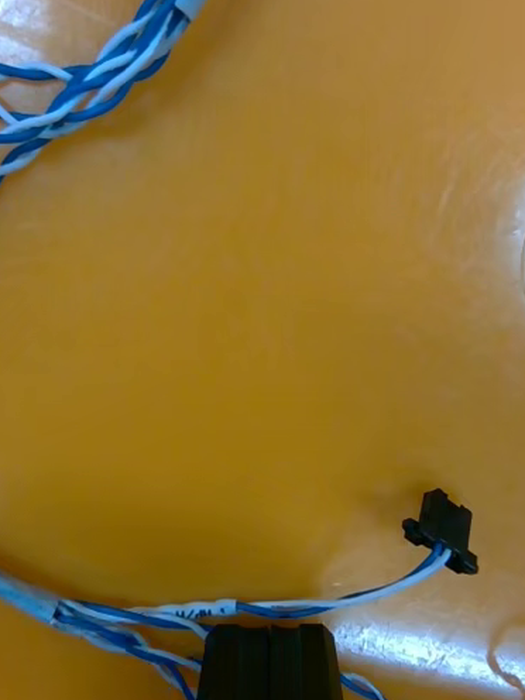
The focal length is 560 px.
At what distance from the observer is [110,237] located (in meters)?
0.083

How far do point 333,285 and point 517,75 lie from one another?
39mm

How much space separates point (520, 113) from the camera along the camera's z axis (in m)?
0.080

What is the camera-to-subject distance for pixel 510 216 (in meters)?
0.083

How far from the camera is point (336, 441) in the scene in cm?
9.2

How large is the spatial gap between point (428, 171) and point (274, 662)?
81mm

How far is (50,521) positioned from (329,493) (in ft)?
0.157

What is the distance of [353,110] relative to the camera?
0.079 metres

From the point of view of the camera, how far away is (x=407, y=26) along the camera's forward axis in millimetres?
77

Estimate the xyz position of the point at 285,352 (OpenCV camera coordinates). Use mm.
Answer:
(4, 0, 88)

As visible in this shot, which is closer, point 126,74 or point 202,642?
point 126,74

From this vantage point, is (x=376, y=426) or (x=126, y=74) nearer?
(x=126, y=74)

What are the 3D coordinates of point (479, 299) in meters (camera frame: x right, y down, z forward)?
(0.034, -0.008, 0.086)

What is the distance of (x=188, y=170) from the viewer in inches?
3.18

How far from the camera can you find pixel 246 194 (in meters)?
0.082

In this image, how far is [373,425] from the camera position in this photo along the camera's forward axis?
9.1cm

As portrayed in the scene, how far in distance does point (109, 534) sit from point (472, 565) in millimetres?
61

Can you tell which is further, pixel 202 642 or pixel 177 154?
pixel 202 642

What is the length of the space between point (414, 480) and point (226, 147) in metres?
0.061

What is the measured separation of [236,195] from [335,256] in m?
0.017

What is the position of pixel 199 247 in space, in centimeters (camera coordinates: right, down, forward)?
(-0.9, -1.5, 8.4)
